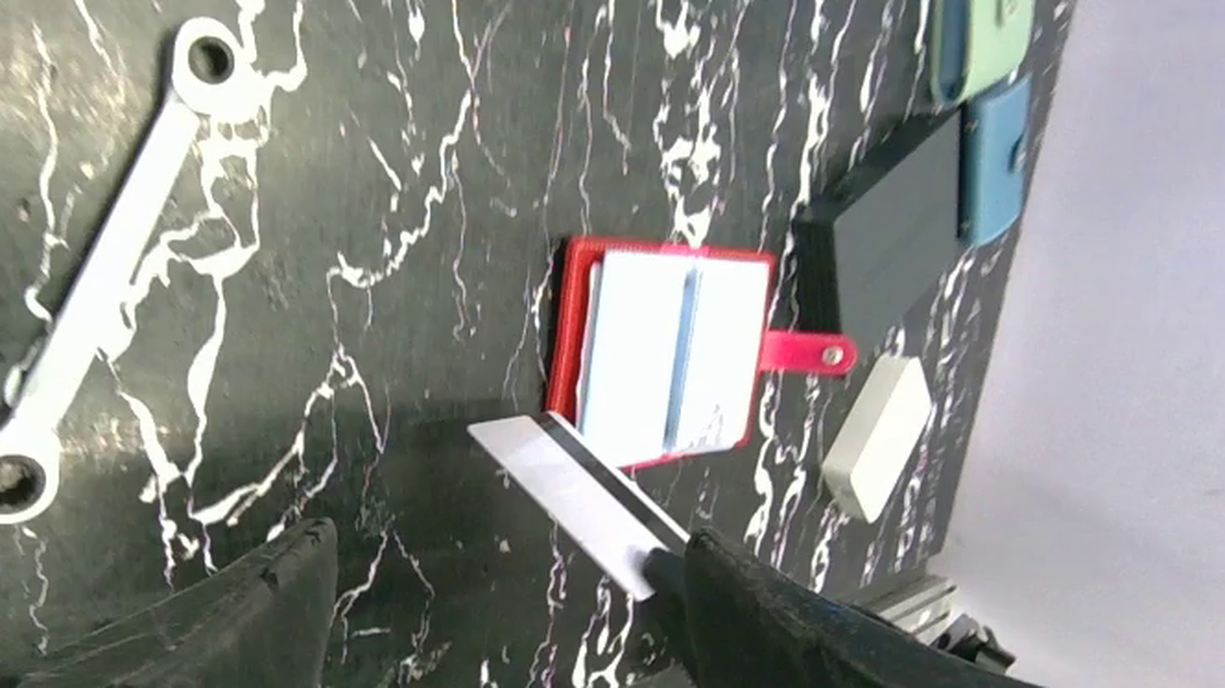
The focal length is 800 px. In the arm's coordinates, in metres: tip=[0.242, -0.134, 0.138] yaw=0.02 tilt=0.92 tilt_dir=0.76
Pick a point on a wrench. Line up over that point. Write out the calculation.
Wrench: pixel (8, 473)
Going straight down, the gripper lands at: (213, 409)
Gap right in the image ≈ -0.055 m
Gap up in the image ≈ -0.006 m
Image right, in the arm's axes = (cos(yaw), sin(yaw)) = (cos(0.02), sin(0.02)) = (1.000, 0.020)
Image up, in the arm's axes = (-sin(yaw), cos(yaw)) = (-0.020, 1.000)
Move = gap right × image right + gap up × image up = -0.055 × (1.000, 0.020) + (-0.006) × (-0.020, 1.000) = (-0.055, -0.007) m
Goal = tip + move = (0.242, -0.134) + (-0.055, -0.007) = (0.187, -0.141) m
Length of the move = √((-0.055)² + (-0.007)²) = 0.055 m
Lined up before the move (within 0.02 m)? 0.055 ≥ 0.02, so no
